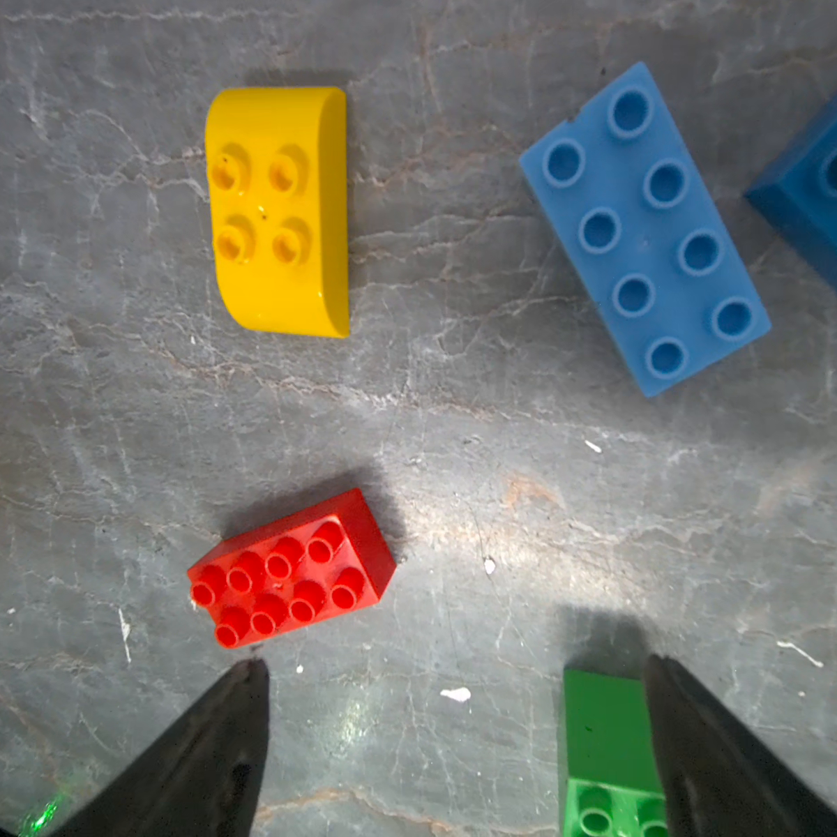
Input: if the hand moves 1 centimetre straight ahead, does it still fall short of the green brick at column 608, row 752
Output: Yes.
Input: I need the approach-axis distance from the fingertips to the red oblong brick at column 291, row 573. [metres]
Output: 0.049 metres.
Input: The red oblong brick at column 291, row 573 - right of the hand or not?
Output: No.
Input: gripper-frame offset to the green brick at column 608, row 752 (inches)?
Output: 1.7 inches to the right, 2.2 inches down, 0.8 inches forward.
